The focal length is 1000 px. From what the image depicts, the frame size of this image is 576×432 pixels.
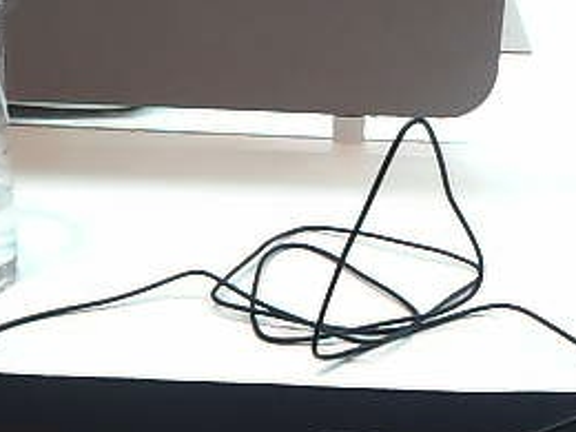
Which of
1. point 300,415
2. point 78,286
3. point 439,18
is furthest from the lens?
point 439,18

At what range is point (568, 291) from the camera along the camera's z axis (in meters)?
0.521

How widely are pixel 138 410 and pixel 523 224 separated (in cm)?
28.8

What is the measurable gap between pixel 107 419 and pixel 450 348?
0.163 m

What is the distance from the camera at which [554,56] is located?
0.975 meters

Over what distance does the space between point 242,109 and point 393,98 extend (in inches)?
4.28

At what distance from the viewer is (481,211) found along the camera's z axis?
620mm

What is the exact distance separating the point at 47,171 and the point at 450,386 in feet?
1.161

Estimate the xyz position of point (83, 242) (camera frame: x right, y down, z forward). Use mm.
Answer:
(-116, 15, 576)

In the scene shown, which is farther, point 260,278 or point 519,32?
point 519,32

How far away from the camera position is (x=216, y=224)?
0.600 m

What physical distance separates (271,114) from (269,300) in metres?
0.282

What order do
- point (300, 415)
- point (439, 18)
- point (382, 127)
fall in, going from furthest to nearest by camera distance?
1. point (382, 127)
2. point (439, 18)
3. point (300, 415)

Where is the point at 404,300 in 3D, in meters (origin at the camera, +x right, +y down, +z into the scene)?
(0.059, 0.043, 0.510)

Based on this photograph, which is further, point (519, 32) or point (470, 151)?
point (519, 32)

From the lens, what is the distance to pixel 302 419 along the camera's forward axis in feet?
1.327

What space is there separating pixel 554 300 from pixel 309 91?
275 millimetres

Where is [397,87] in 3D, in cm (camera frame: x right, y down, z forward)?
(7.6, -8.9, 71.0)

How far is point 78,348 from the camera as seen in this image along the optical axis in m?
0.467

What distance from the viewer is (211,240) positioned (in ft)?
1.902

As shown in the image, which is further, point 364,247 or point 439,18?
point 439,18

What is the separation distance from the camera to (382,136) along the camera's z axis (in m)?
0.746

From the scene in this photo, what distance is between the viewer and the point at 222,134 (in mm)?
759
